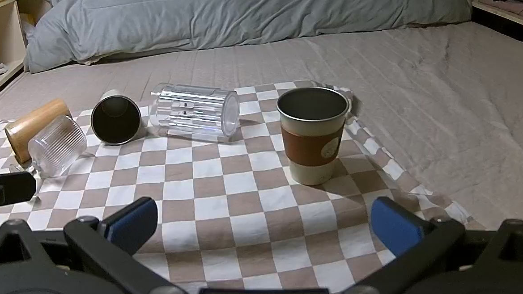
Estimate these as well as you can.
If a person has spotted the tan cylinder at (19,130), is looking rightward in the picture the right advice for finding the cup? yes
A person faces the camera. To push the tan cylinder at (19,130) toward the cup, which way should they slide it, their right or left? left
